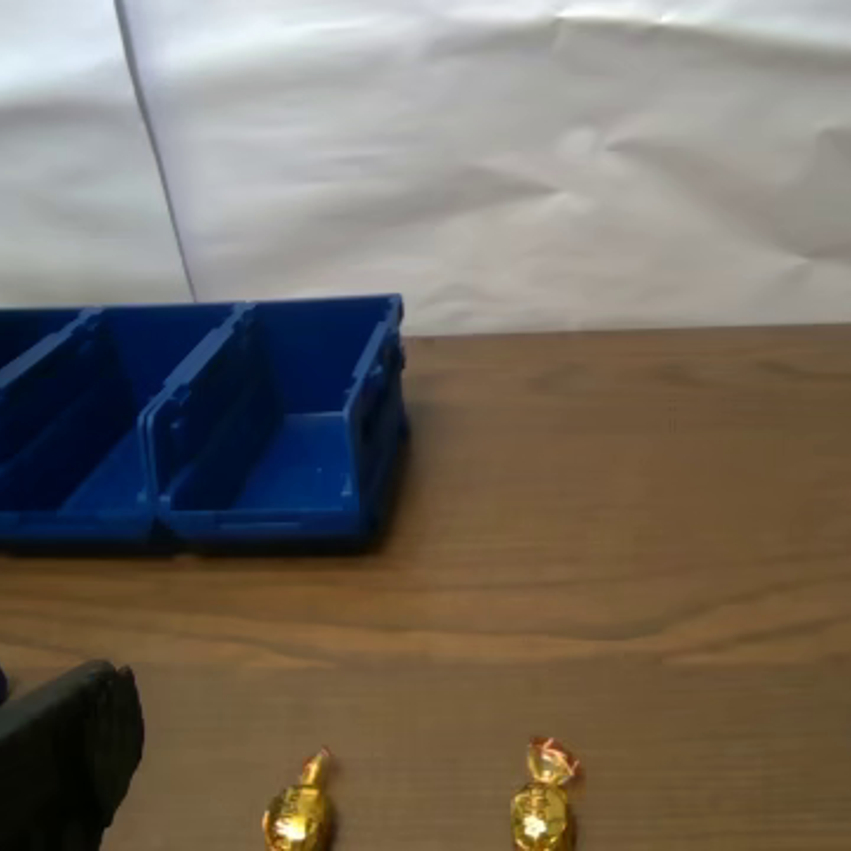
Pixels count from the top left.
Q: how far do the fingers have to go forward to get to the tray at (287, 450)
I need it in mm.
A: About 336 millimetres.
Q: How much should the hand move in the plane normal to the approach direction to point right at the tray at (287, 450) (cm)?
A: The gripper should go 14.1 centimetres left and 16.0 centimetres down.
